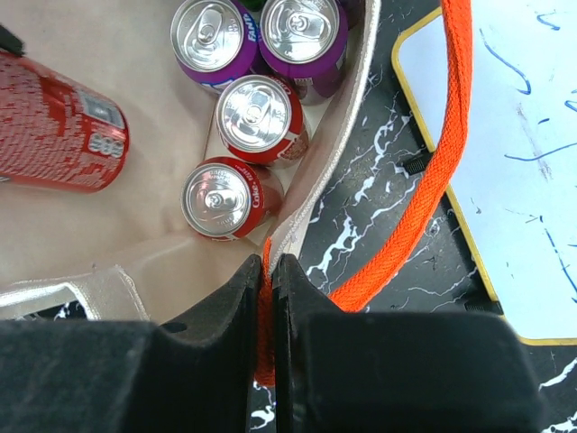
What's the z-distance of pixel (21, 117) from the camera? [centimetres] It's about 16 centimetres away.
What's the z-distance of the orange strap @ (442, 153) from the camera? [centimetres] It's about 12 centimetres away.
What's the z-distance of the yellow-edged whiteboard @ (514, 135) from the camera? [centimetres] It's about 28 centimetres away.
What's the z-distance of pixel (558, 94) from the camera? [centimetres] It's about 25 centimetres away.
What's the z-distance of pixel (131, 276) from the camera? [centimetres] It's about 18 centimetres away.
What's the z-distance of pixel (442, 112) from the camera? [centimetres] It's about 30 centimetres away.
